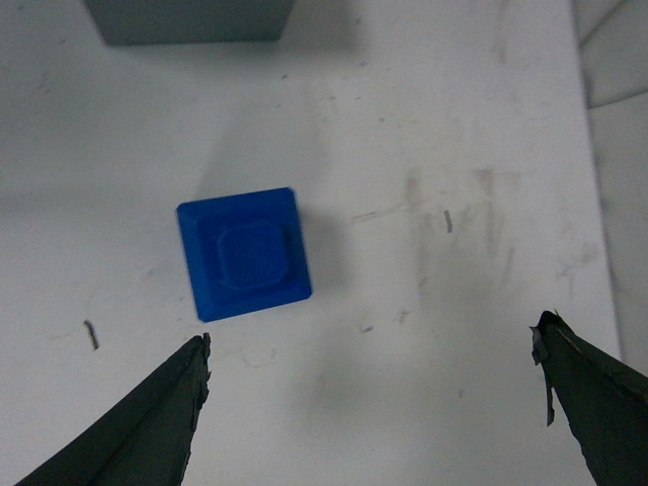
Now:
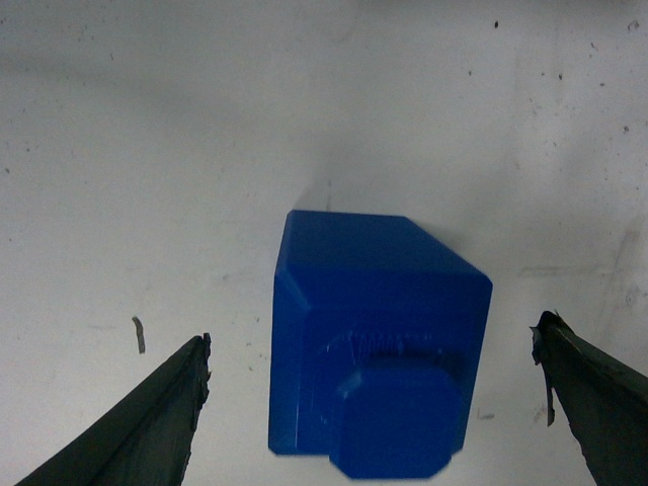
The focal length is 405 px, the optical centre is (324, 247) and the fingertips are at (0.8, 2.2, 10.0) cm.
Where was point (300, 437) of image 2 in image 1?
[213, 299]
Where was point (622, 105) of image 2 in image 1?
[374, 107]
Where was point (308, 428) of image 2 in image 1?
[215, 292]
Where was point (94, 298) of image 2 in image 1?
[49, 315]
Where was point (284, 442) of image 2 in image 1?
[204, 308]
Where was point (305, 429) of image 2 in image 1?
[212, 291]
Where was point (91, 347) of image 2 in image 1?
[52, 356]
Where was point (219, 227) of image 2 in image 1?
[137, 237]
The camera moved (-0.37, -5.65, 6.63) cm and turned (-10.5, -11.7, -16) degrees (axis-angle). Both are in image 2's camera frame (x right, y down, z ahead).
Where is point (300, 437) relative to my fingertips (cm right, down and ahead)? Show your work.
Match in image 1: (213, 299)
Lens distortion: small
Without the rotation = (213, 299) rotated by (10.5, 11.7, 16) degrees = (298, 205)
Parallax in y = 205 - 437 = -232 px
Pixels from centre = 205 - 247 = -42 px
Depth = (focal length * move down - pixels from centre * move ahead) / parallax = (405 * (-5.65) - (-42) * 6.63) / (-232) = (-2288.25 - (-278.46)) / (-232) = -2009.79 / (-232) = 8.7 cm
Right of the camera = (x - centre x) * depth / focal length = (300 - 324) * 8.7 / 405 = -0.5 cm
Down from the camera = (y - centre y) * depth / focal length = (437 - 247) * 8.7 / 405 = 4.1 cm
From the fingertips = (right, down, depth) - fingertips = (-0.5, 4.1, 8.7) - (0.8, 2.2, 10.0) = (-1.3, 1.9, -1.3) cm
Between the fingers? yes
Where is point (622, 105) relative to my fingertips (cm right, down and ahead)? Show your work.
Match in image 1: (374, 107)
Lens distortion: small
Without the rotation = (374, 107) rotated by (10.5, 11.7, 16) degrees = (523, 42)
Parallax in x = 523 - 622 = -99 px
Pixels from centre = 523 - 324 = 199 px
Depth = (focal length * move right - pixels from centre * move ahead) / parallax = (405 * (-0.37) - 199 * 6.63) / (-99) = (-149.85 - 1319.37) / (-99) = -1469.22 / (-99) = 14.8 cm
Right of the camera ~ 11.0 cm
Down from the camera ~ -5.3 cm
From the fingertips = (right, down, depth) - fingertips = (11.0, -5.3, 14.8) - (0.8, 2.2, 10.0) = (10.2, -7.5, 4.8) cm
Between the fingers? no
